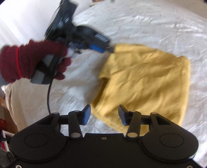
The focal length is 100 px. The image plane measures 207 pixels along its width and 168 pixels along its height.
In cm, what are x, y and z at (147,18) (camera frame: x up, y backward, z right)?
(35.1, -38.6, 22.7)

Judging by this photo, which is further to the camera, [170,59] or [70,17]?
[170,59]

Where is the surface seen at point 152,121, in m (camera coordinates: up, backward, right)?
(-0.033, -0.073, 0.043)

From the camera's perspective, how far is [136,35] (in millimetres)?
321

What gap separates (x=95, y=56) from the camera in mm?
317

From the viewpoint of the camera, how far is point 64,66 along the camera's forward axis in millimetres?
193

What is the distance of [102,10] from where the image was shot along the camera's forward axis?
0.585m

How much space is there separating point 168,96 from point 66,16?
254mm

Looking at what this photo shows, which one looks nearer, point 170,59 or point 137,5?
point 170,59

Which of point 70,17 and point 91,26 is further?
point 91,26

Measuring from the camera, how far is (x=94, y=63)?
0.997ft

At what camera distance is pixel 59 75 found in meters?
0.196

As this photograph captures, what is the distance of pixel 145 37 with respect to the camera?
305 mm

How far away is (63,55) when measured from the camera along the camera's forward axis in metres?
0.165

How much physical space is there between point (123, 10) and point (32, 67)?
0.654 meters

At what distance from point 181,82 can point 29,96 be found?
1.627ft

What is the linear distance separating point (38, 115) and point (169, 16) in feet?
2.629
